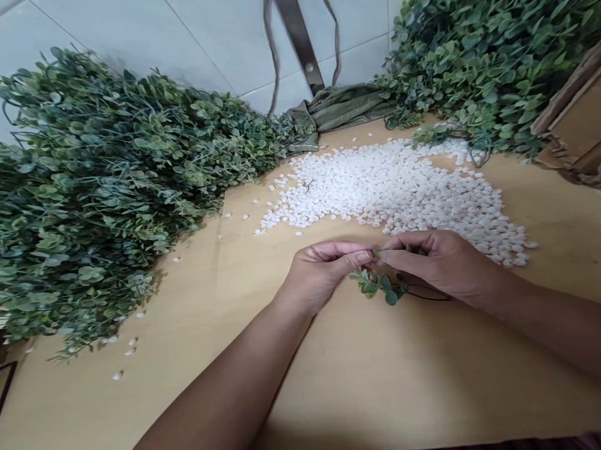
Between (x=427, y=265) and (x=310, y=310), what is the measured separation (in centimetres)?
11.7

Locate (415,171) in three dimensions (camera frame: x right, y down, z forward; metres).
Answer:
(0.168, -0.103, 0.269)

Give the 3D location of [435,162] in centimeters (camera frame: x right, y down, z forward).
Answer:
(19.8, -12.3, 26.8)

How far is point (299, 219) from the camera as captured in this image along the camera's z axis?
12.01 inches

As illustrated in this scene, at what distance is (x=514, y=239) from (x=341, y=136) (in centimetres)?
36.9

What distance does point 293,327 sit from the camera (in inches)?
6.95

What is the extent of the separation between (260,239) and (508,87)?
426 millimetres

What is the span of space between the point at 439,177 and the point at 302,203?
0.661 ft

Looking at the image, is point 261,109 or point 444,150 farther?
point 261,109

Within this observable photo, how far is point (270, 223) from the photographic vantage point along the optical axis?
1.075 feet

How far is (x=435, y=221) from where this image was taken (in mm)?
210

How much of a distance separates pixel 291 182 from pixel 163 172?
214mm

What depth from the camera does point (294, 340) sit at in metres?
0.184

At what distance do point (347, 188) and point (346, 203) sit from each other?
0.035 metres

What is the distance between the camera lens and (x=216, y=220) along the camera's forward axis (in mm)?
416

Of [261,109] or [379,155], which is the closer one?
[379,155]

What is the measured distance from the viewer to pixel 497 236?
180 millimetres

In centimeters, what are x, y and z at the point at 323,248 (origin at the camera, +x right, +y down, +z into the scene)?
(2.4, 3.1, 19.8)

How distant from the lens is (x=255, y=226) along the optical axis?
341 mm

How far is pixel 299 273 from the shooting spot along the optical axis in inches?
7.31
